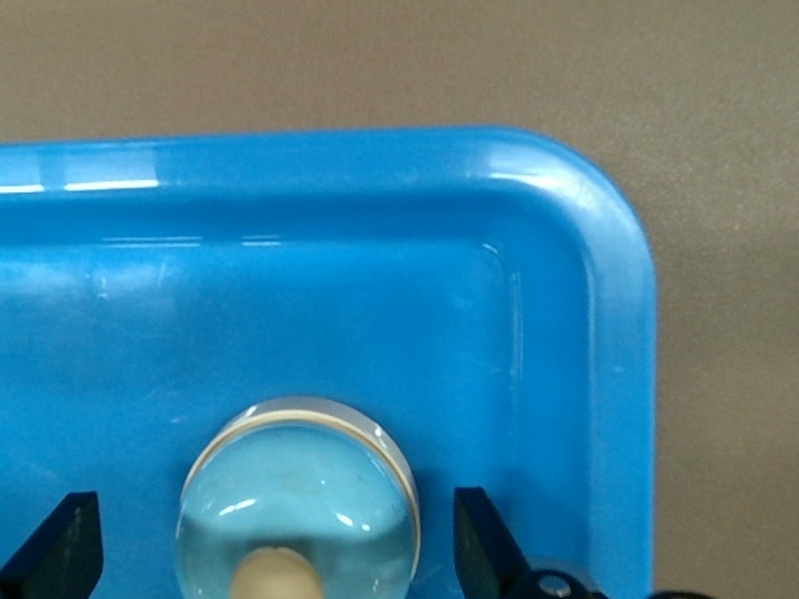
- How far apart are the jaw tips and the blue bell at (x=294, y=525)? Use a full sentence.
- From the end effector fingertips to the blue bell at (x=294, y=525) it is 34 mm.
